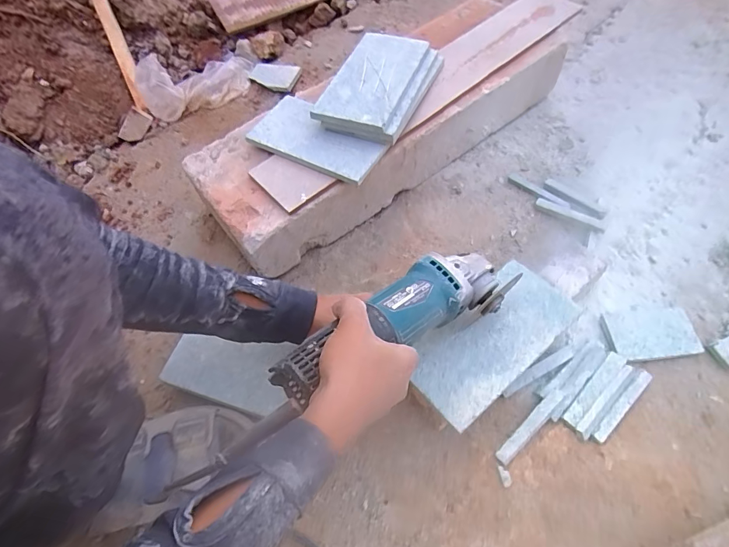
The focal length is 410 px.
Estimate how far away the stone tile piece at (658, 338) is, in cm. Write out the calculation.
Edges: (606, 339), (693, 328)
Actual size ≈ 10.7 cm
Size in pixels = √((693 - 606)² + (339 - 328)²) = 88 px
Distance from the camera = focal length × actual size / size in pixels = 410 × 10.7 / 88 = 49.9 cm
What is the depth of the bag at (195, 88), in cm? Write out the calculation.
Edges: (135, 84), (250, 87)
Actual size ≈ 22.7 cm
Size in pixels = √((250 - 135)² + (87 - 84)²) = 115 px
Distance from the camera = focal length × actual size / size in pixels = 410 × 22.7 / 115 = 80.9 cm
